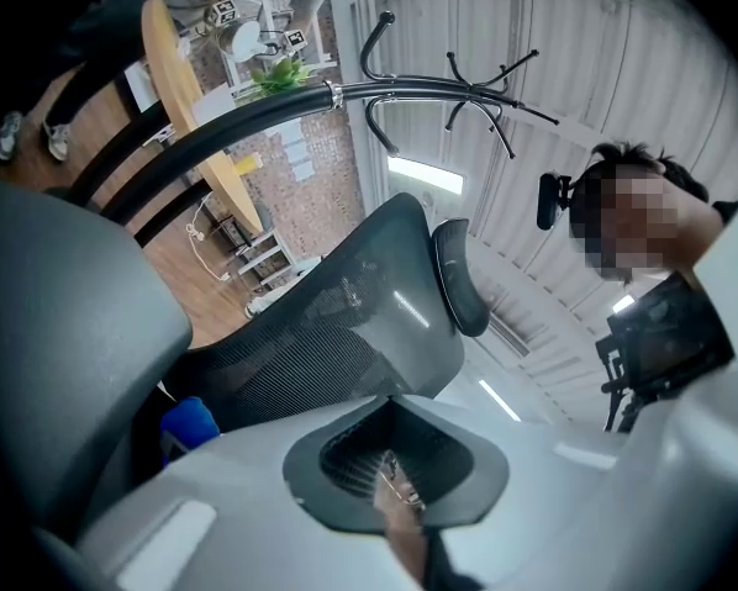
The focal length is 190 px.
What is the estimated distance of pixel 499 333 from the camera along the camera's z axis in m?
2.27

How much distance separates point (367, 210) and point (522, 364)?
3.94 m

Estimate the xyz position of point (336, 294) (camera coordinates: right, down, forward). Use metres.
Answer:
(-0.046, -0.002, 0.262)

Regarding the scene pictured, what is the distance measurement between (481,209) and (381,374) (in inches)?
93.98

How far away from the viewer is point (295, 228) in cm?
281.8

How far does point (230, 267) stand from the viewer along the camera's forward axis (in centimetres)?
203.4

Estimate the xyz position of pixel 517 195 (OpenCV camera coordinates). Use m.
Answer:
(1.496, -1.043, 1.433)

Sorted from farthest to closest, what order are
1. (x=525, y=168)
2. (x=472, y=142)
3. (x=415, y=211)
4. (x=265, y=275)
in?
(x=265, y=275), (x=472, y=142), (x=525, y=168), (x=415, y=211)

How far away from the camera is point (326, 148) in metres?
2.28

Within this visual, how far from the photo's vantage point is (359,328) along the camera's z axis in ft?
0.96

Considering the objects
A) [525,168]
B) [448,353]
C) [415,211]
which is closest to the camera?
[415,211]

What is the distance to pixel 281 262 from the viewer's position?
9.866 feet

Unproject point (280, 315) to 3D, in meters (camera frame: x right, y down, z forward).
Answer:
(-0.109, 0.024, 0.219)

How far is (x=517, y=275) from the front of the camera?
1854mm

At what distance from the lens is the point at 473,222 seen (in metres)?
2.13

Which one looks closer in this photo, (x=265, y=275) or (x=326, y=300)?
(x=326, y=300)

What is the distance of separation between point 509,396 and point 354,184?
479.1 cm

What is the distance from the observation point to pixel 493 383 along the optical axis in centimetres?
295.6

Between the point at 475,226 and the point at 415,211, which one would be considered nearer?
the point at 415,211

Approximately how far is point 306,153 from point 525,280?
10.826ft

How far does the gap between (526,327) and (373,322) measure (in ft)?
9.55

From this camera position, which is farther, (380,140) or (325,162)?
(325,162)

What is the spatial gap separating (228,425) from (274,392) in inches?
3.32
